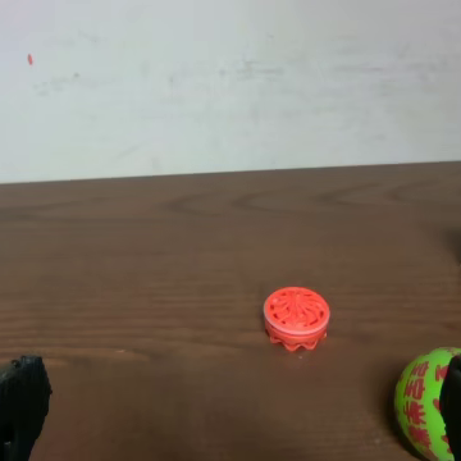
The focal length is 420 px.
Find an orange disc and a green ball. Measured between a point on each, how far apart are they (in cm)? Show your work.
Orange disc: at (295, 307), depth ≈ 33.3 cm
Green ball: at (420, 420), depth ≈ 22.6 cm
Difference across the image ≈ 6.9 cm
Depth difference = 33.3 − 22.6 = 10.7 cm
Distance = √(difference across the image² + depth difference²) = √(6.9² + 10.7²) = 12.7 cm
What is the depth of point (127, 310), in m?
0.37
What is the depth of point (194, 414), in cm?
27.9
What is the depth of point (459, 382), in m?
0.09
